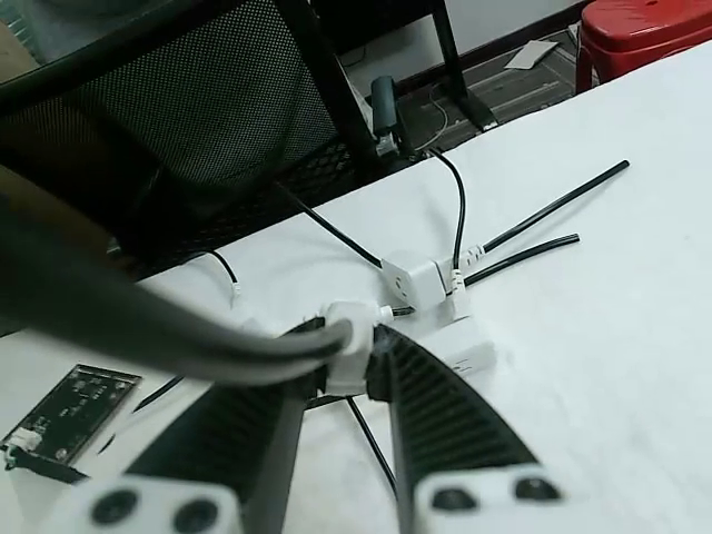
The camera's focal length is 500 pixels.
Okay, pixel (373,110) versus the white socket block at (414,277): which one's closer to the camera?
the white socket block at (414,277)
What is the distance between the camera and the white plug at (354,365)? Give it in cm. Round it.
12 cm
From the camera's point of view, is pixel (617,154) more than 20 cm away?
yes
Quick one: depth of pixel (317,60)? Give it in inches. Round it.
21 in
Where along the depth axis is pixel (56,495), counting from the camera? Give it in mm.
343 mm
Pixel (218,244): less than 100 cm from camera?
yes
